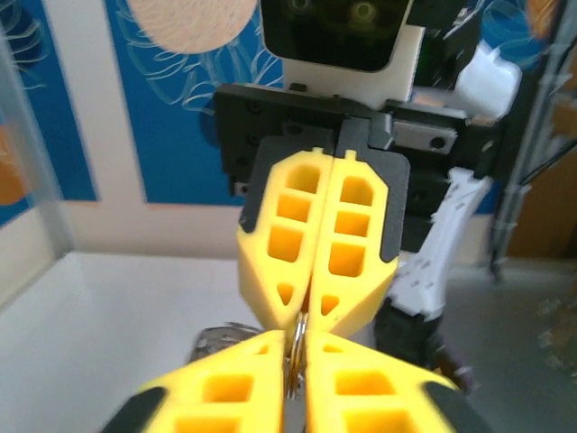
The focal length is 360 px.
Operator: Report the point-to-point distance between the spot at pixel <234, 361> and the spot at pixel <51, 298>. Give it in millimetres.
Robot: 816 mm
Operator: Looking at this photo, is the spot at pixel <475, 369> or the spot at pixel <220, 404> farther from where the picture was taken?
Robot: the spot at pixel <475, 369>
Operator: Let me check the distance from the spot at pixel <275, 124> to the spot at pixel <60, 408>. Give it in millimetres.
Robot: 591 mm
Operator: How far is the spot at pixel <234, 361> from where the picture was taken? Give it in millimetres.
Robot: 75 mm
